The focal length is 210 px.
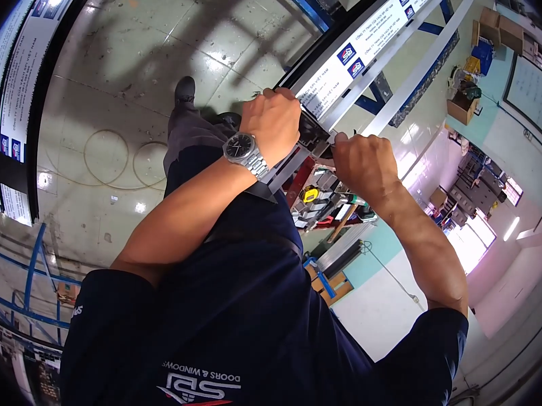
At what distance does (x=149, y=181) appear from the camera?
3.844ft

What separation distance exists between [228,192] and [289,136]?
0.355 feet

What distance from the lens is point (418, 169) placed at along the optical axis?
3740 millimetres

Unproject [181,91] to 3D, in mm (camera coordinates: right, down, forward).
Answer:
(-459, -563, 873)

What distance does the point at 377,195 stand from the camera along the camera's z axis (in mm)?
245

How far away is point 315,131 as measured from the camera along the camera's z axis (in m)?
0.36

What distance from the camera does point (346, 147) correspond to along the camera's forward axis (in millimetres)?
265

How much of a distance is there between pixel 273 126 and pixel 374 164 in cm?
14.1

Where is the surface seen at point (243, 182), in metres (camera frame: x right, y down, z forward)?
(-0.034, -0.025, 0.254)

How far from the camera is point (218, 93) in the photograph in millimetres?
998

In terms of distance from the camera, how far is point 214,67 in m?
0.88

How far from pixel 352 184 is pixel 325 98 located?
189 mm

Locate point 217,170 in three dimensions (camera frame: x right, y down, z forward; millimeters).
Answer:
(-65, -40, 245)

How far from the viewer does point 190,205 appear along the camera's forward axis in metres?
0.23

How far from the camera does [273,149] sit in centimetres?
25.7

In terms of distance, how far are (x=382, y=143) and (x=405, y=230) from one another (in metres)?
0.13

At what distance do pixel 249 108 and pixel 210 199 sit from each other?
0.13 metres
